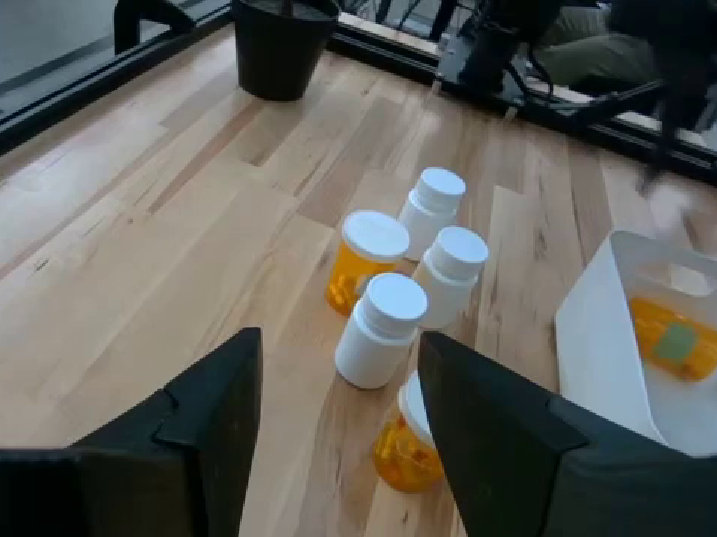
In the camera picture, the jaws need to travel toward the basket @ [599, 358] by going down.
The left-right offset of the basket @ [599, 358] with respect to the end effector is 0.175 meters to the right.
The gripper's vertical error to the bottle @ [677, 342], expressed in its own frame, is 0.116 meters down.
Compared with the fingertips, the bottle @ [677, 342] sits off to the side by 0.269 meters to the right.
